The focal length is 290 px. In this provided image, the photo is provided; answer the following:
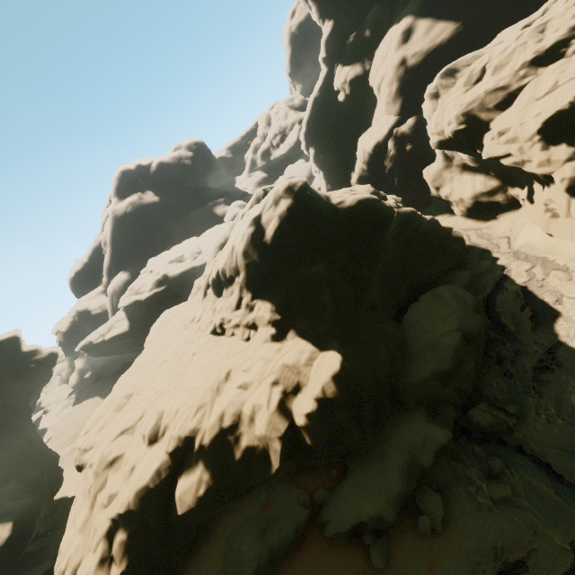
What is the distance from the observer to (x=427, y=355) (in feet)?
40.6

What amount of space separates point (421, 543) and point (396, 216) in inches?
539

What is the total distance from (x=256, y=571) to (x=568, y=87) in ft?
80.6

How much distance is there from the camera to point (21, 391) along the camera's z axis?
31141 mm

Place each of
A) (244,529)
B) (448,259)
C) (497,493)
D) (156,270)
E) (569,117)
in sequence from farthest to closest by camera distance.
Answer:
1. (156,270)
2. (448,259)
3. (569,117)
4. (244,529)
5. (497,493)

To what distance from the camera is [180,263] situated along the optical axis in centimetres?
5162

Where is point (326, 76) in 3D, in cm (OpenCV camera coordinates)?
(530, -2858, 3900)

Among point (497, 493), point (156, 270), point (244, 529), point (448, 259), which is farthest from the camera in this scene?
point (156, 270)

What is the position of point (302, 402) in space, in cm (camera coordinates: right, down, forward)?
(51, 392, 983)

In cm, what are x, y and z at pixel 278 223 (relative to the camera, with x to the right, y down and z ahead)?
(-39, -264, 1180)

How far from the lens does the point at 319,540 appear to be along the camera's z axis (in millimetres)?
9797

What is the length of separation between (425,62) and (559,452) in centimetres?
3112

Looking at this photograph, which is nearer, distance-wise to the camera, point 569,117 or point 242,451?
point 242,451

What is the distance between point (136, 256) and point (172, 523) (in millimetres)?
77223

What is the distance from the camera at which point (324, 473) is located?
1102 cm

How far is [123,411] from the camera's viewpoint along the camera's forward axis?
53.9ft

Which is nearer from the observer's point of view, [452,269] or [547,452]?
[547,452]

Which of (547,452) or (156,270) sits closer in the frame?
(547,452)

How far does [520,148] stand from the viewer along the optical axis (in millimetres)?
15328

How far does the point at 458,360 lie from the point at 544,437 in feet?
11.0

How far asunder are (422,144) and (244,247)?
81.7 ft

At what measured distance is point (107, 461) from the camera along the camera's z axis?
13.6 meters

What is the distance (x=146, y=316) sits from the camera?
47.3 metres
